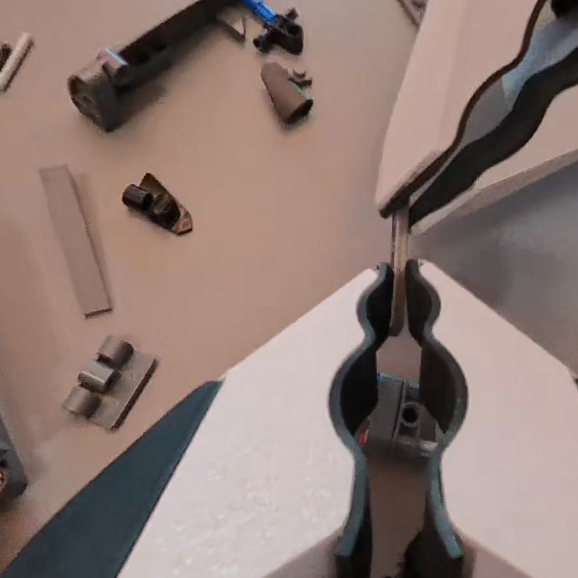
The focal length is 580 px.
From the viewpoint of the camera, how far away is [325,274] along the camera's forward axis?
0.661ft

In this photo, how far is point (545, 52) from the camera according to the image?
166 millimetres

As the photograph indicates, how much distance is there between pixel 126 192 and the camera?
202 millimetres

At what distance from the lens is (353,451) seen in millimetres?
80

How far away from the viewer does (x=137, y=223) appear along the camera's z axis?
0.21 meters

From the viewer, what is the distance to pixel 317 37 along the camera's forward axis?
0.24m
